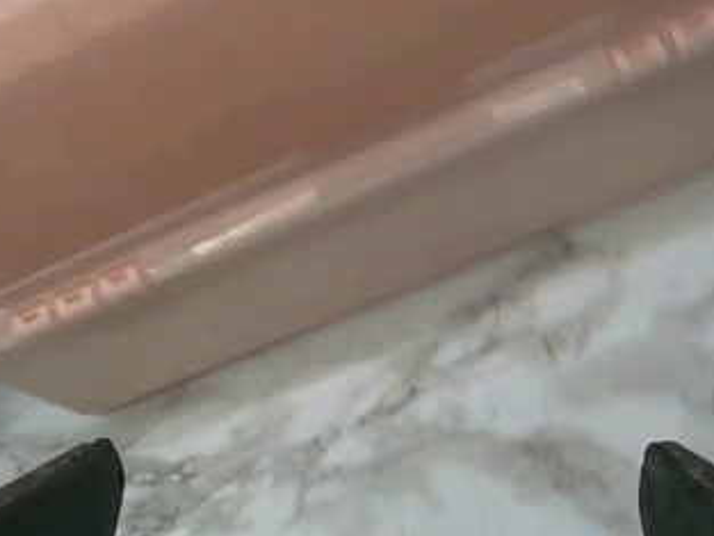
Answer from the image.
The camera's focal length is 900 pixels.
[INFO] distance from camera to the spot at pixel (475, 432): 0.37 metres
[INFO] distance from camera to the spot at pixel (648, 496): 0.14 metres
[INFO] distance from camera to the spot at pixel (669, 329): 0.36 metres
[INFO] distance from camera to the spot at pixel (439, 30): 0.29 metres
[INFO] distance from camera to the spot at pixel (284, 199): 0.33 metres
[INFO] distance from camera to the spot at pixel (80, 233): 0.33 metres
